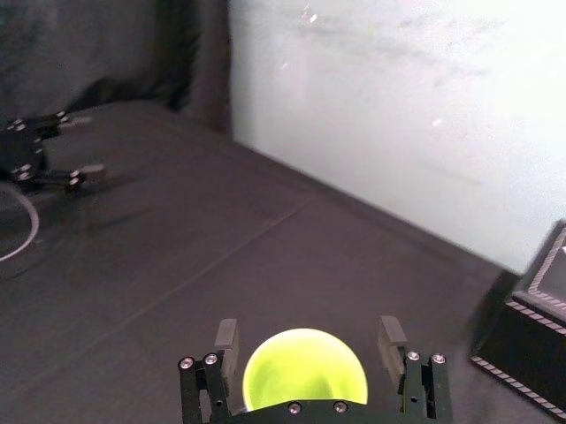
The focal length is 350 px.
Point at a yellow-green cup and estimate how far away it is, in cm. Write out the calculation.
Position in the image: (303, 364)
Edge pixels: (245, 371), (360, 364)
Size in the image = √((360 - 245)² + (371 - 364)²) = 115 px
Real size ≈ 6.4 cm
Distance from the camera = focal length × real size / size in the image = 350 × 6.4 / 115 = 19.5 cm
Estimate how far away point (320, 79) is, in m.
0.787
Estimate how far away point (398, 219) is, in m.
0.469
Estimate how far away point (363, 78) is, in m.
0.711
